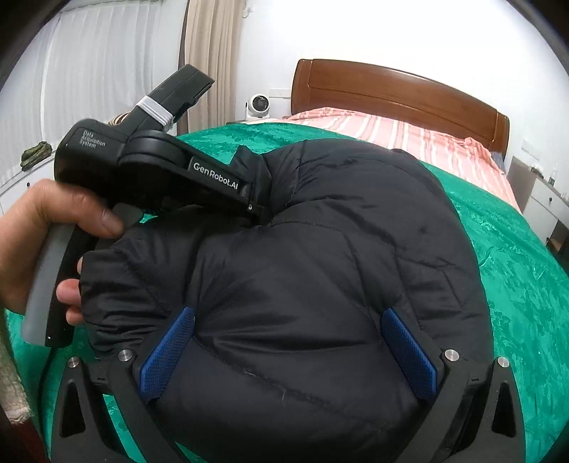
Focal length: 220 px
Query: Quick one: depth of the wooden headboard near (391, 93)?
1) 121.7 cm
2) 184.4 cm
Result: 1
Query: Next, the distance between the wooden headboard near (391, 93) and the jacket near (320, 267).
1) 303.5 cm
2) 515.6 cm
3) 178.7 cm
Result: 3
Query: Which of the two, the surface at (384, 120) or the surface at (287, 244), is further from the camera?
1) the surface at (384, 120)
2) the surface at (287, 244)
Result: 1
